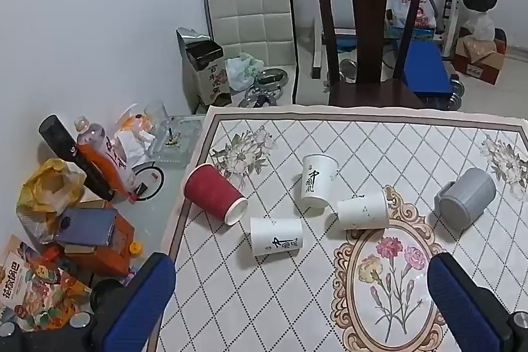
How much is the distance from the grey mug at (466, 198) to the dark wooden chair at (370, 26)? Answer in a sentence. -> The 3D distance between the grey mug at (466, 198) and the dark wooden chair at (370, 26) comes to 91.0 cm.
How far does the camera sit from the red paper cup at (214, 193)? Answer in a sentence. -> The distance between the lens and the red paper cup at (214, 193) is 53.6 cm.
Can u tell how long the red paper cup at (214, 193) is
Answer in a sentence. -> The real-world length of the red paper cup at (214, 193) comes to approximately 12.4 cm.
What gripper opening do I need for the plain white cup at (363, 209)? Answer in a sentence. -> Measured across, the plain white cup at (363, 209) comes to 5.8 cm.
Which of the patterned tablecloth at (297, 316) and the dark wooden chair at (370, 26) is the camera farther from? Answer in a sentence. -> Between the patterned tablecloth at (297, 316) and the dark wooden chair at (370, 26), the one lying at greater depth is the dark wooden chair.
